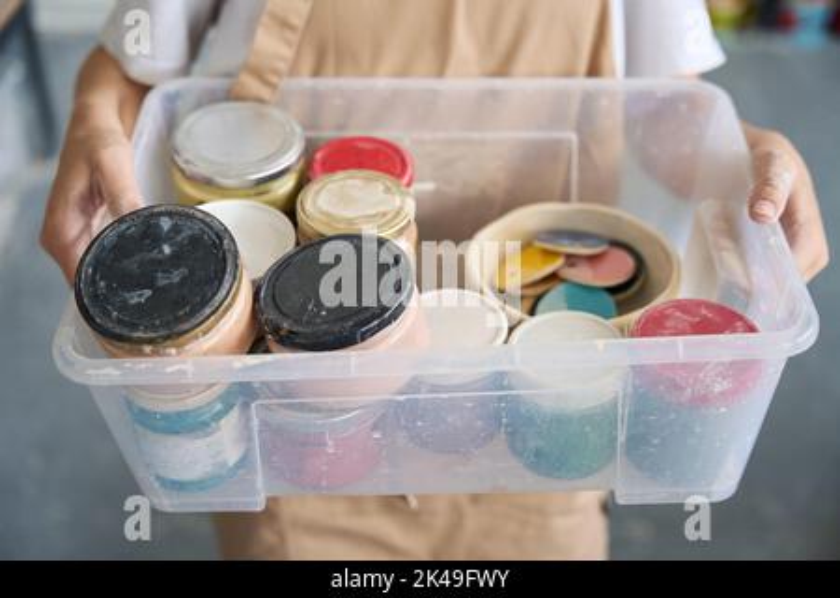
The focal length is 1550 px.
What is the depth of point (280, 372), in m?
0.763
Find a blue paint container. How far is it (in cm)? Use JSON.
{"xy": [564, 402], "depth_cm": 80.0}
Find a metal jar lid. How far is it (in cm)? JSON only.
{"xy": [155, 275], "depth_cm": 78.0}
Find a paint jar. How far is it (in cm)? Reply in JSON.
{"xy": [691, 400], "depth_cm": 79.4}
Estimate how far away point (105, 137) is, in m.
0.882
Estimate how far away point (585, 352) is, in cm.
77.0
